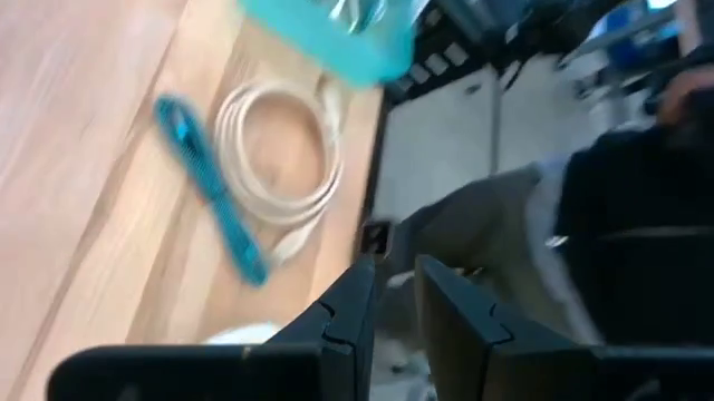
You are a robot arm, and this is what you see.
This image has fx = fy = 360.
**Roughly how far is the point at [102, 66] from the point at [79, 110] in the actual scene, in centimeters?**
The distance is about 3.8 cm.

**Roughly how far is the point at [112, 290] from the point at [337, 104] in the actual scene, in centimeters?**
The distance is about 27.5 cm.

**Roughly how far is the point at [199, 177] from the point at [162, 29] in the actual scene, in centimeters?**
The distance is about 12.7 cm.

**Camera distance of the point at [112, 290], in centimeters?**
Roughly 24.1 cm from the viewpoint.

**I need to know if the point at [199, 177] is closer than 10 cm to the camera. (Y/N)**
N

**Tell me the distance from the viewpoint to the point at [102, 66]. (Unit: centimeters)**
I'd estimate 25.8 cm.

